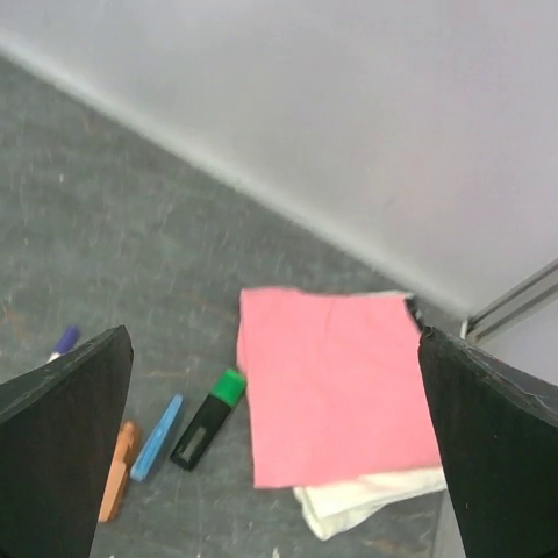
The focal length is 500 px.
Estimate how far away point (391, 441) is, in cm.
51.0
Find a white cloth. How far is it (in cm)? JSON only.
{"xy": [365, 499], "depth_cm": 48.6}
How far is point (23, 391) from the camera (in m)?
0.095
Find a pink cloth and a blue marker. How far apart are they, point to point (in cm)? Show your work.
Pink cloth: pixel (331, 385), depth ≈ 52.5 cm
Blue marker: pixel (156, 437), depth ≈ 45.1 cm
Difference across the image ≈ 16.8 cm
Depth difference = 52.5 - 45.1 = 7.4 cm
Distance = sqrt(difference across the image^2 + depth difference^2) = sqrt(16.8^2 + 7.4^2) = 18.4 cm
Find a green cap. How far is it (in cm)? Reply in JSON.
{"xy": [229, 386], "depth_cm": 50.7}
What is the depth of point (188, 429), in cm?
47.6
